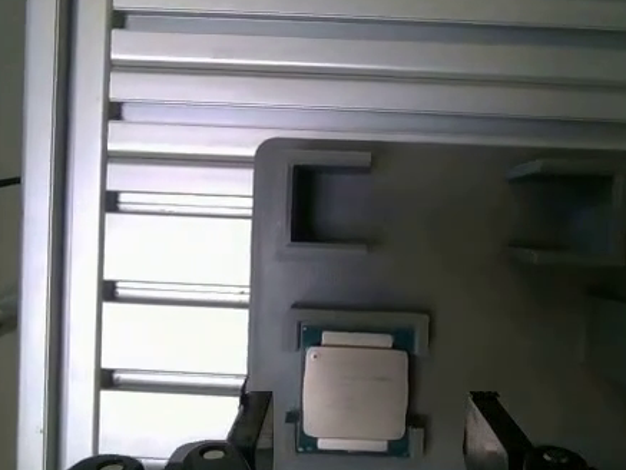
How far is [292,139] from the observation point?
0.801 ft

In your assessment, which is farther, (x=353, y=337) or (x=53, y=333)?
(x=53, y=333)

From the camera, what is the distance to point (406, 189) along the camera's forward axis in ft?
0.787

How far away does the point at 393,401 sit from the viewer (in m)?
0.228

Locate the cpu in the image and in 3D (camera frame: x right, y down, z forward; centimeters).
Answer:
(355, 393), at (1.7, 6.4, 22.8)

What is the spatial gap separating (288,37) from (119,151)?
9.0 cm

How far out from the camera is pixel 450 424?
0.242 meters

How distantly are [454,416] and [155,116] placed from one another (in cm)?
18.5

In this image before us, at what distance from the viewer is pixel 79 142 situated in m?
0.251

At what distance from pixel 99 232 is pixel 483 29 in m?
0.191

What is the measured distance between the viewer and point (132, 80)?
0.820ft

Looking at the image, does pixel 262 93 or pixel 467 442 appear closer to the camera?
pixel 467 442

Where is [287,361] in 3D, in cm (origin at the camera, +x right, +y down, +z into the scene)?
(-1.1, 5.4, 24.2)

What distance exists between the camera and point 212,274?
252mm

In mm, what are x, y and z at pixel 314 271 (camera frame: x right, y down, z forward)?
(1, 16, 242)

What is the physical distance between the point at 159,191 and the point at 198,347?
0.071 m

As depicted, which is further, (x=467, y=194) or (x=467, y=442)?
(x=467, y=194)

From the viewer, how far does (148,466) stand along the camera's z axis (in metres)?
0.254
